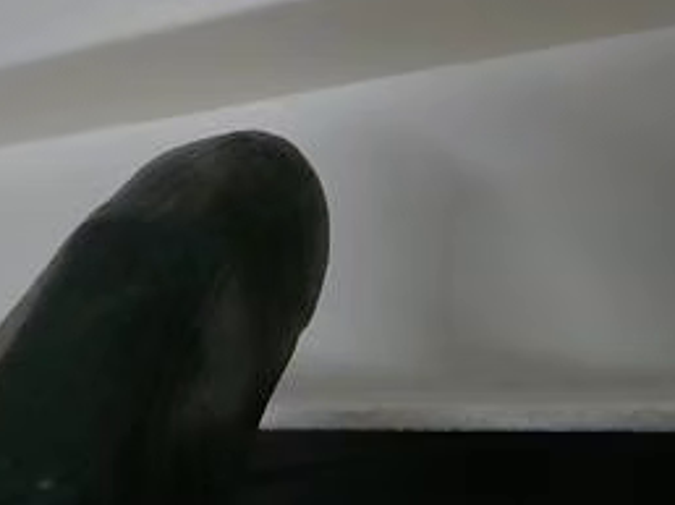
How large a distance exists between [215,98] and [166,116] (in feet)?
0.035

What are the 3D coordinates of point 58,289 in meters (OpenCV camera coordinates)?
(-0.018, 0.002, 0.073)

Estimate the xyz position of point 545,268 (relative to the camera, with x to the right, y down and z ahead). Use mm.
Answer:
(26, 2, 131)

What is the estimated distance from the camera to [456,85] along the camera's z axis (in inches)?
5.77

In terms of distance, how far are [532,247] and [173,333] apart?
71 millimetres

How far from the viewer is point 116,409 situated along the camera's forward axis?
65mm

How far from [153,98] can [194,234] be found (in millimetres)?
102

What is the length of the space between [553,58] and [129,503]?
0.094m

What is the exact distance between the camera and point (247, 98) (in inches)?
6.59

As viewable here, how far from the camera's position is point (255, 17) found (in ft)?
0.524

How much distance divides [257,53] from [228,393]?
0.301 ft

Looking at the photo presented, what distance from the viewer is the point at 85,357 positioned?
0.220 ft

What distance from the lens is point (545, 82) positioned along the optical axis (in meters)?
0.139

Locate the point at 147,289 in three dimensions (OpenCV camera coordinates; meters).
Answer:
(-0.012, 0.002, 0.072)

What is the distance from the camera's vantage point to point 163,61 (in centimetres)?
17.1

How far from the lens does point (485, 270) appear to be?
0.442 feet

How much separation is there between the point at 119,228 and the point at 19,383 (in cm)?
1.5

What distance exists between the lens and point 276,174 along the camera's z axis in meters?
0.093
